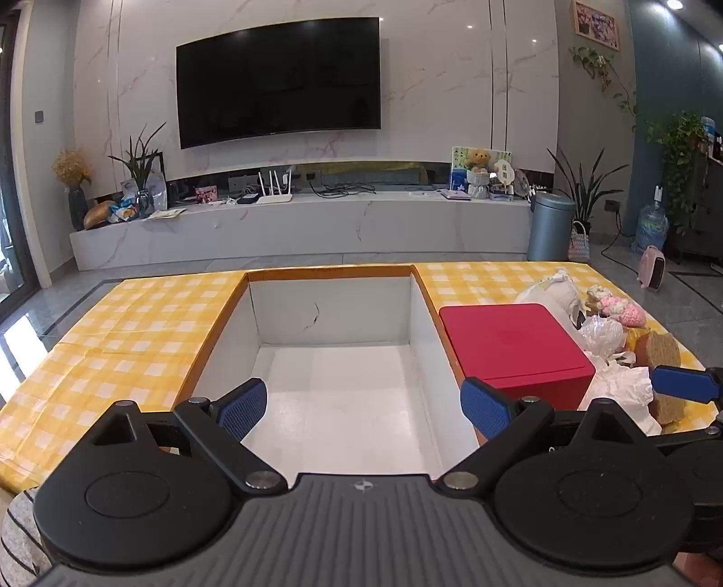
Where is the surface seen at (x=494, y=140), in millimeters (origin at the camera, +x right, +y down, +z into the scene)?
(767, -938, 1708)

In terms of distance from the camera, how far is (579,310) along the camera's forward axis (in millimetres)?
378

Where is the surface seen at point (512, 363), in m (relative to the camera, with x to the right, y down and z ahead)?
(0.111, 0.047, 0.232)

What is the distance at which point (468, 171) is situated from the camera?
1.710 m

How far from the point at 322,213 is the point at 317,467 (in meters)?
1.536

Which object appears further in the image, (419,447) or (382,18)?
(382,18)

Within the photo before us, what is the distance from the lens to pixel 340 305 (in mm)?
414

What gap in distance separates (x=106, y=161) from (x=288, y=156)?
1314mm

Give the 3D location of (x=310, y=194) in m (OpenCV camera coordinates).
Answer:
(-0.286, -0.577, 1.766)

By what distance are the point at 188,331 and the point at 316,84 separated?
1.541m

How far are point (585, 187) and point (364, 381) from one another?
7.200 ft

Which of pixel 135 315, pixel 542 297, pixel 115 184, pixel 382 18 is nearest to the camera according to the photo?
pixel 542 297

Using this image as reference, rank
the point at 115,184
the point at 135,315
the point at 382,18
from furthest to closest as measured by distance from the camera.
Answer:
the point at 115,184 > the point at 382,18 > the point at 135,315

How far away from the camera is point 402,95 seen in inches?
62.76

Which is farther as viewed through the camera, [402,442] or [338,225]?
[338,225]

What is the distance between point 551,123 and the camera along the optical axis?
1.632 m

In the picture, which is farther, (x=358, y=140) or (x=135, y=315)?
(x=358, y=140)

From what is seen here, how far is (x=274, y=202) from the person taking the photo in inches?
65.40

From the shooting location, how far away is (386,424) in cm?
32.4

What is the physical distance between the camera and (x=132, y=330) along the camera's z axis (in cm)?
47.4

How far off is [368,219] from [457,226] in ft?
1.571

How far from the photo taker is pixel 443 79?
1543mm

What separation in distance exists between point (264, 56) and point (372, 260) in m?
1.267
